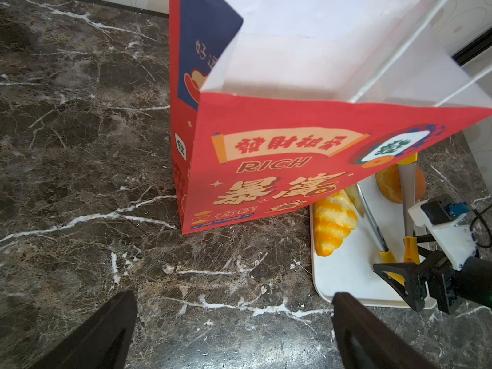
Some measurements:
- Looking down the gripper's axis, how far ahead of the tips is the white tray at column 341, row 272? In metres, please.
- Around 0.200 metres forward.
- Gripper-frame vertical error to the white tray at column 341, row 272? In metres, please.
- The gripper should go 0.211 metres down.
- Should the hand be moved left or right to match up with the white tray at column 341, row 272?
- My answer: right.
